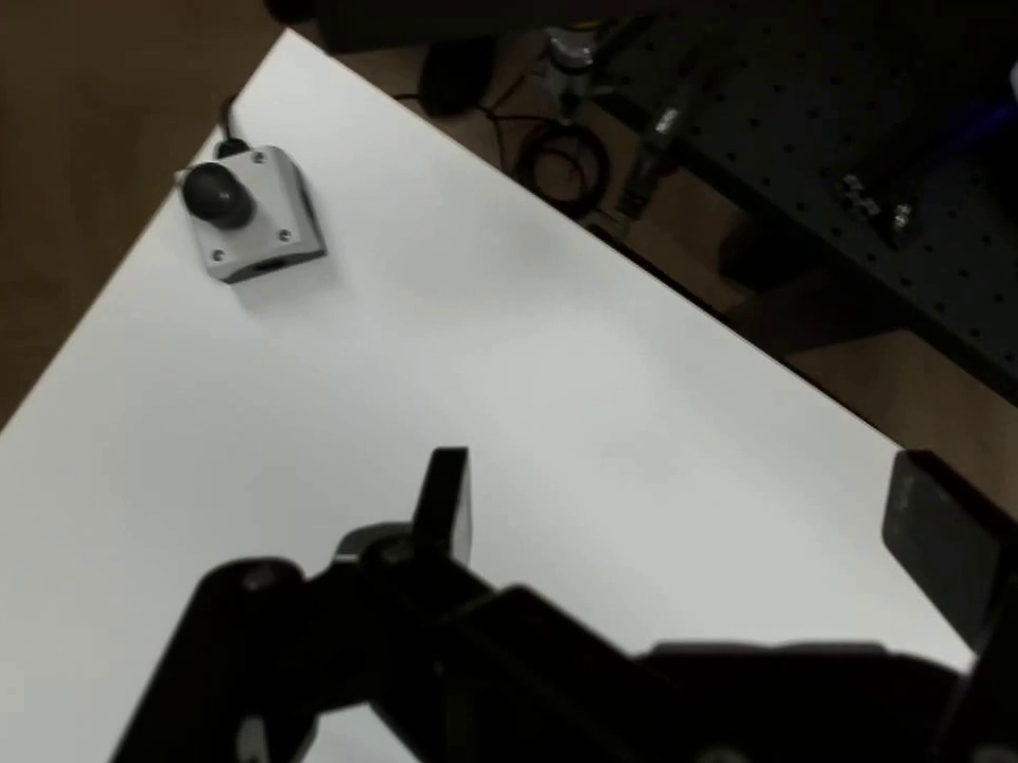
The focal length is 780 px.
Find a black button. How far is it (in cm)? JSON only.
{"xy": [246, 213], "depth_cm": 53.5}
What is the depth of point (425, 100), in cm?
133.3
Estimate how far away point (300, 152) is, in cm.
60.3
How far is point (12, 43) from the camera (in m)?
1.367
